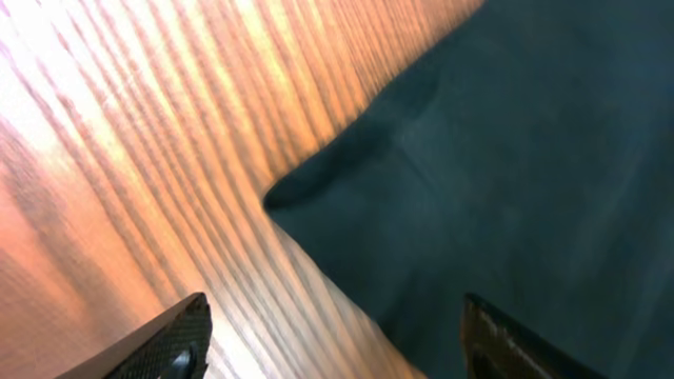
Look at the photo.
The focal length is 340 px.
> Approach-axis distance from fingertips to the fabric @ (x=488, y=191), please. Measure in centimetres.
approx. 7.3 centimetres
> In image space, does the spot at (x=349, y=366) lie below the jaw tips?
yes
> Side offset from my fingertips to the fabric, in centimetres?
right by 7.1 centimetres
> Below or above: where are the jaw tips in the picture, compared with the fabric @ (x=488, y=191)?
below
